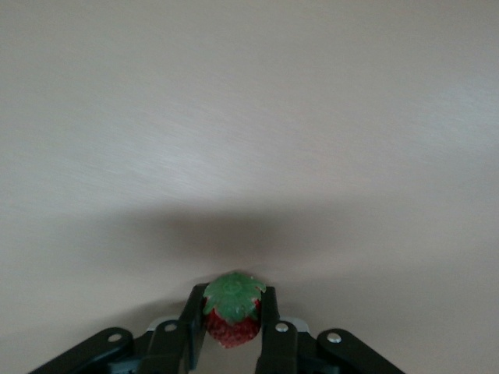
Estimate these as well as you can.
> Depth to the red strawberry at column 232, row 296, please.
13.9 centimeters, roughly.
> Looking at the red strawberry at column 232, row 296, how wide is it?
It's about 2.5 centimeters across.
